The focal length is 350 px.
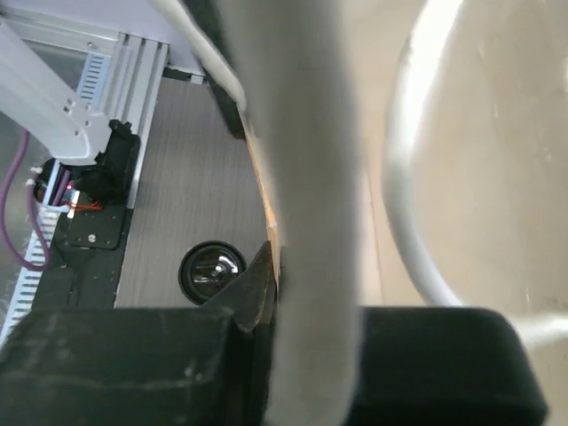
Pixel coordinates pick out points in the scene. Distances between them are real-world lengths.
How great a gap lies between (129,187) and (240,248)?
20.4 cm

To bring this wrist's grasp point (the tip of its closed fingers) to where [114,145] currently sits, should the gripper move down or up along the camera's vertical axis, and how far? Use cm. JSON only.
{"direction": "up", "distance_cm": 10.2}

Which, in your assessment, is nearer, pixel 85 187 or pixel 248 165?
pixel 85 187

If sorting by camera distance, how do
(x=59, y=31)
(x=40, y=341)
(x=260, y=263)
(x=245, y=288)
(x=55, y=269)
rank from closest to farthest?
(x=40, y=341)
(x=245, y=288)
(x=260, y=263)
(x=55, y=269)
(x=59, y=31)

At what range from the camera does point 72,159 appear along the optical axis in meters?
0.399

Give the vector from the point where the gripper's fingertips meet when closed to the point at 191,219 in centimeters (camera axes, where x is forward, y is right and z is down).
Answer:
(42.1, -15.1, -0.6)

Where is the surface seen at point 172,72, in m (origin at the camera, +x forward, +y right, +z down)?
(0.665, -0.217, -0.270)

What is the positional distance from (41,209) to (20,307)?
0.141 m

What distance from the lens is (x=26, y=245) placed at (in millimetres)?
491

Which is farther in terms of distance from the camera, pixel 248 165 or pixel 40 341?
pixel 248 165

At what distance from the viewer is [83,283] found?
0.495 metres

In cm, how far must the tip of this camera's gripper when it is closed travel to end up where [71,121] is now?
33.4

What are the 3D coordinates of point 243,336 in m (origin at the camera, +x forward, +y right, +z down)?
(0.044, -0.005, 0.016)

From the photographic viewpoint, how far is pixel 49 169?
1.767 feet

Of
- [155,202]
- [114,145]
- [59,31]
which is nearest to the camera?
[114,145]

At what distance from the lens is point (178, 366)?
3.1 centimetres

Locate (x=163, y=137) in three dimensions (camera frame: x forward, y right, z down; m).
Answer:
(0.607, -0.213, -0.132)

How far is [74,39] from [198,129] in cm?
27.3

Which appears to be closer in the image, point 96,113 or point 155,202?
point 96,113

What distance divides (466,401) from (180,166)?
607 mm

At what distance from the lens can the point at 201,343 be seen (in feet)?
0.107

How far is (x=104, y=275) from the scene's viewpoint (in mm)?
506

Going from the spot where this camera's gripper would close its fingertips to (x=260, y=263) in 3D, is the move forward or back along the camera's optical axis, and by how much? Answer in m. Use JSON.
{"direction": "back", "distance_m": 0.033}

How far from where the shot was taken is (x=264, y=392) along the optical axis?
0.225ft

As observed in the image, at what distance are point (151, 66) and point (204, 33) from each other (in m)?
0.636

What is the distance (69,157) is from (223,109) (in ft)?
1.205

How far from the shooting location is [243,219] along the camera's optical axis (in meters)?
0.594
